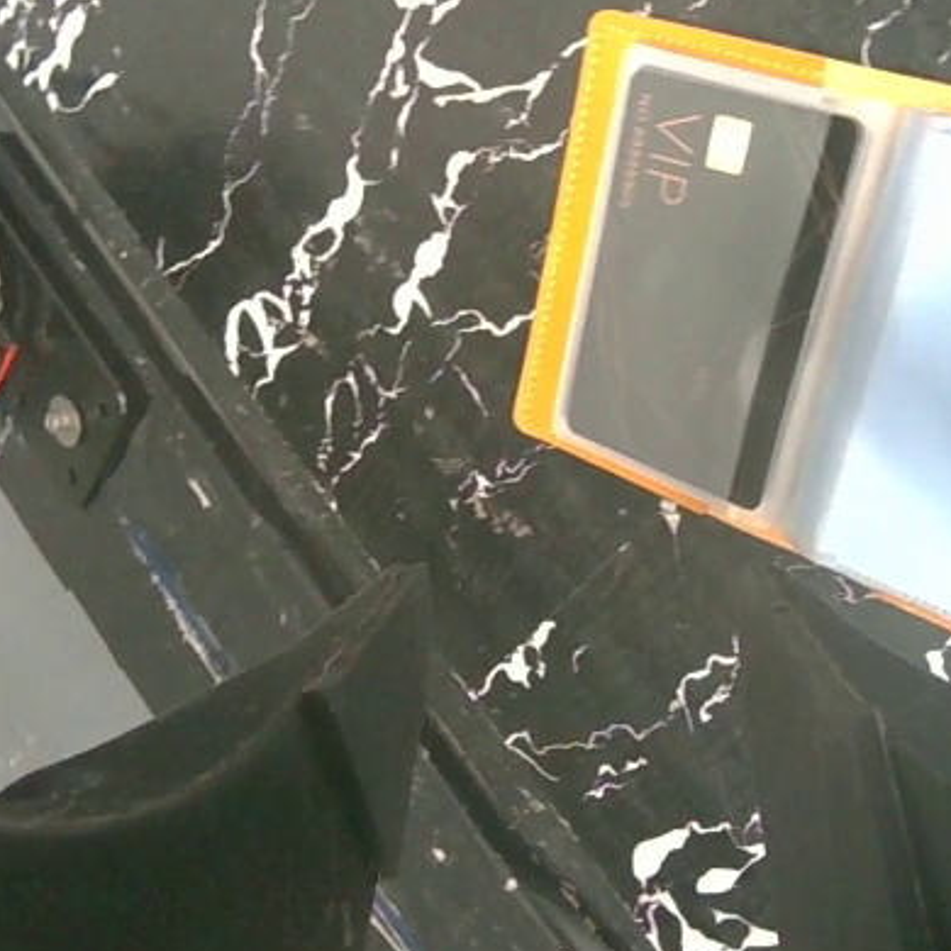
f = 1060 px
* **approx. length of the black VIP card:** 84 mm.
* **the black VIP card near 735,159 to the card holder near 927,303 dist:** 50 mm.
